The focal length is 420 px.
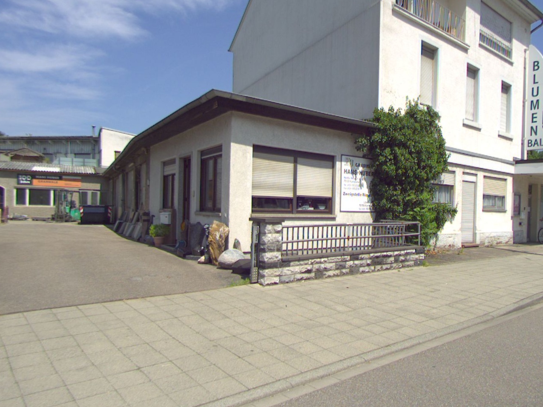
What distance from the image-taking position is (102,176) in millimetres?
33498

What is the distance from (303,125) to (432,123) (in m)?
5.74

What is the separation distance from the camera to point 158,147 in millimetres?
14343

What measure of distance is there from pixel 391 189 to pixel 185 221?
5978 millimetres

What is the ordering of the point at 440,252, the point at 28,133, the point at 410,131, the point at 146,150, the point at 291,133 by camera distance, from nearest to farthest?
the point at 291,133 → the point at 410,131 → the point at 440,252 → the point at 146,150 → the point at 28,133

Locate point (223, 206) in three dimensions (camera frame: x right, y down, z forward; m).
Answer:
(-1.06, 0.07, 9.49)

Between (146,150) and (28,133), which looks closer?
(146,150)

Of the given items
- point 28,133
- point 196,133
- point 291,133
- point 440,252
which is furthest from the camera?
point 28,133

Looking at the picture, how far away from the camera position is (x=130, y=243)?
13283 mm

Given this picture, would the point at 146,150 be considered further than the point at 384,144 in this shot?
Yes

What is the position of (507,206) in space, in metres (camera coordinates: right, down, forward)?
(10.11, 0.13, 17.56)

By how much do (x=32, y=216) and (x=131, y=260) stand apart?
84.9ft

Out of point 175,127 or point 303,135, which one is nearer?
point 303,135

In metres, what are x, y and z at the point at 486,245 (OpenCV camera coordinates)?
(8.50, 1.58, 16.16)

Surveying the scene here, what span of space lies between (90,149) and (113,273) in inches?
1420

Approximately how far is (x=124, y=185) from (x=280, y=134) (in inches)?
598

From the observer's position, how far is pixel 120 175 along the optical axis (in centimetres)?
2489

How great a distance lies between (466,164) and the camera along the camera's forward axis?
1526 cm

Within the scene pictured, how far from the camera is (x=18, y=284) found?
269 inches

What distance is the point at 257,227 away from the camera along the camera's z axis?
748 cm

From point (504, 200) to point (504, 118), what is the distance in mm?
3353

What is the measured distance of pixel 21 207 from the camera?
31.2 m

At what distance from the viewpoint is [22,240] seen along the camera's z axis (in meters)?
13.5
